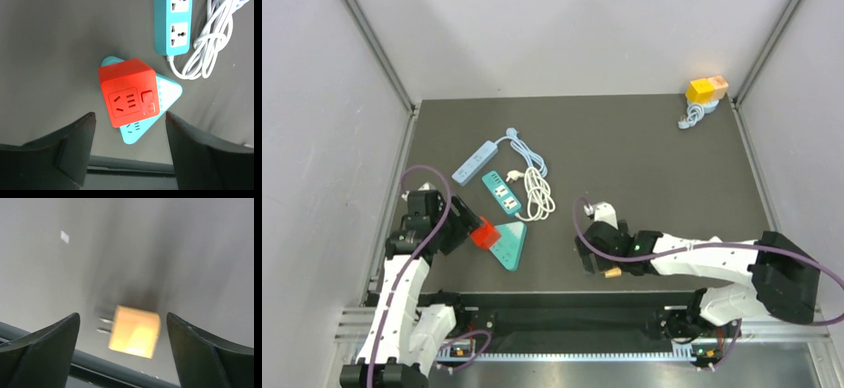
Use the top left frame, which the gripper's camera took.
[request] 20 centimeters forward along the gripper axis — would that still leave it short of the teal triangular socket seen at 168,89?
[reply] No.
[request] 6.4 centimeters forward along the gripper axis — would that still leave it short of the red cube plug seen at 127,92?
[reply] No.
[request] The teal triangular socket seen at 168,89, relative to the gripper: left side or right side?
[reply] right
